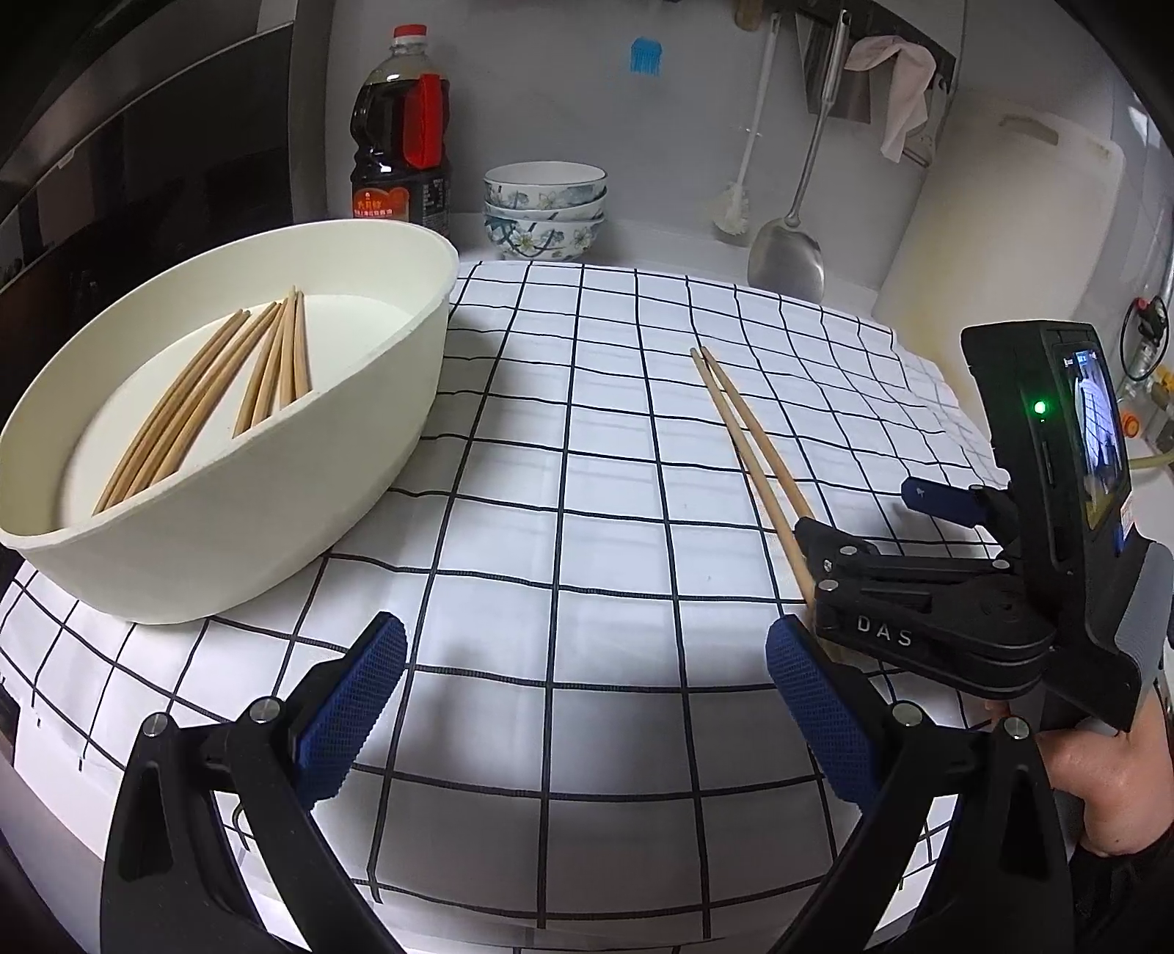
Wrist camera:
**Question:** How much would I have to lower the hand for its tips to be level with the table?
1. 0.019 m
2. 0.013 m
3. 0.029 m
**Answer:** 3

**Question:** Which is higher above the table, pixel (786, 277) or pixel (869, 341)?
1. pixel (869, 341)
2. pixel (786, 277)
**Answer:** 2

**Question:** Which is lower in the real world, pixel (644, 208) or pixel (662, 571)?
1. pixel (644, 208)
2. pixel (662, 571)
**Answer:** 2

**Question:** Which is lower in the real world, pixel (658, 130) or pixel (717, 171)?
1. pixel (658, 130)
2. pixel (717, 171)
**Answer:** 2

